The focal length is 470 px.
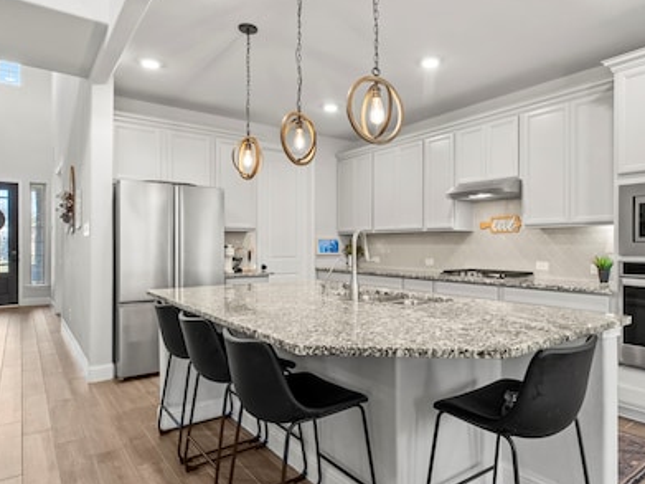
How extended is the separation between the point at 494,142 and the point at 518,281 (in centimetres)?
140

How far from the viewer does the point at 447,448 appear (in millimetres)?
1931

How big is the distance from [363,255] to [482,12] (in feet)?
12.4

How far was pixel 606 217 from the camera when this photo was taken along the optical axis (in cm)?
345

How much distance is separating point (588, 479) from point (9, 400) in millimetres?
4009

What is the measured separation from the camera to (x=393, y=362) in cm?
178

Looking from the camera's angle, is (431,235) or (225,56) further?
(431,235)

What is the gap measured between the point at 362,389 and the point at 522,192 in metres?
2.92

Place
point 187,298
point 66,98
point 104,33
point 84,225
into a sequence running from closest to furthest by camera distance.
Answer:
point 187,298
point 104,33
point 84,225
point 66,98

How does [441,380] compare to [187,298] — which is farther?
[187,298]

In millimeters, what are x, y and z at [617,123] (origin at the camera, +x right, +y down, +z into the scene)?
(2041, -817, 3087)

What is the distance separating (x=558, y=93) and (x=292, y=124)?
7.59ft

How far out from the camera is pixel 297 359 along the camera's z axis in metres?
2.52

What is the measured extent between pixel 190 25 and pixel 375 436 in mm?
2975

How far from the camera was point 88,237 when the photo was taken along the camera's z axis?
14.8 ft

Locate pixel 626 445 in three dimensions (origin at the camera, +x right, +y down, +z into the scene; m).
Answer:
(1.79, 1.19, 2.55)

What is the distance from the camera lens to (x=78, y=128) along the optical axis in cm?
541

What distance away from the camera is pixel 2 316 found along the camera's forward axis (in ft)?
27.0

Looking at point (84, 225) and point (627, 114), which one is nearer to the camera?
point (627, 114)

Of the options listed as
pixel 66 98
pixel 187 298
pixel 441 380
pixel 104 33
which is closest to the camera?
pixel 441 380

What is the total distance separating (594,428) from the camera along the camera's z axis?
1.76m

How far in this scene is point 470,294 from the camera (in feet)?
13.4

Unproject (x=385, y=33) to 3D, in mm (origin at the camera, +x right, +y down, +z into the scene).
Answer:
(468, -1484, 3431)
